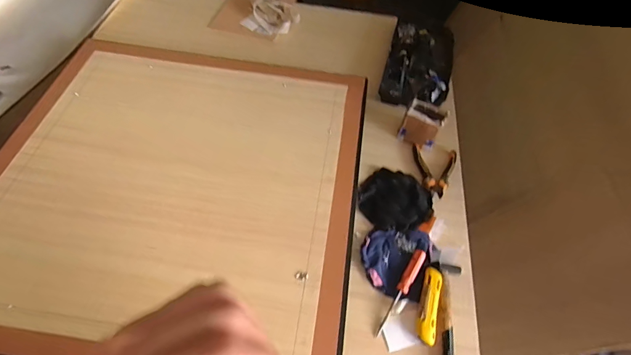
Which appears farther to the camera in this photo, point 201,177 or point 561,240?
point 561,240

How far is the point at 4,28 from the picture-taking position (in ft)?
3.48

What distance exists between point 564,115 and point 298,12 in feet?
3.34

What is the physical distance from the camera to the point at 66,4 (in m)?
1.15

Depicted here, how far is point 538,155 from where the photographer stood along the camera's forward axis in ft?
4.59

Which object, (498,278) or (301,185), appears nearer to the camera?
(301,185)

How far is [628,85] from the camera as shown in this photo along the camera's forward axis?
117.7 cm

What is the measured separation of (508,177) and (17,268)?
1542 mm

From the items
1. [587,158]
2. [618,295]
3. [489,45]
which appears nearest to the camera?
[618,295]

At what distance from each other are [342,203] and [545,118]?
1114 mm

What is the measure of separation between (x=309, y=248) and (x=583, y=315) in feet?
2.82

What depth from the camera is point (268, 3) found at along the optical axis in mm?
1142

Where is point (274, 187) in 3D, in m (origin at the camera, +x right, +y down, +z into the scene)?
(-0.085, 0.021, 0.780)

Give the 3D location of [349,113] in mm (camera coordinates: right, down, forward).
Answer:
(78, -149, 875)

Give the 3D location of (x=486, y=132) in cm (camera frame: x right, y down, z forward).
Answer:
(76.5, -20.0, 167.4)

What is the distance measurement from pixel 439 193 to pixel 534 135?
871 mm

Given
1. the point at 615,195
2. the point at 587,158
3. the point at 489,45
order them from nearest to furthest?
the point at 615,195 → the point at 587,158 → the point at 489,45

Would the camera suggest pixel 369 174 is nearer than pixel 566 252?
Yes

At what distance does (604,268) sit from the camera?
3.391 ft

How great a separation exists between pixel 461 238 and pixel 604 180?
2.316 ft

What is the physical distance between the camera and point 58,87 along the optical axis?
877 mm

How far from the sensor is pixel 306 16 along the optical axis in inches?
44.81

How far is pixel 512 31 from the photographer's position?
5.414 ft
